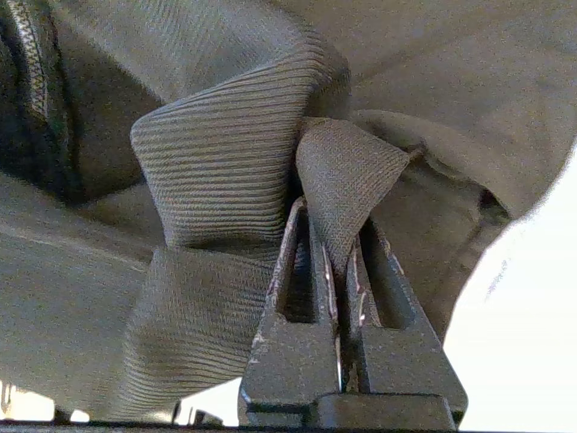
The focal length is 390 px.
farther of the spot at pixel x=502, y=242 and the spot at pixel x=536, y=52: spot at pixel x=502, y=242
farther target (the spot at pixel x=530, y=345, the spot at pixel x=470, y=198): spot at pixel x=530, y=345
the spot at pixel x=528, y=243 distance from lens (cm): 25.0
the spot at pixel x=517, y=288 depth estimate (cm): 25.5
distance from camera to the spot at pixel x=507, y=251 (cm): 25.3
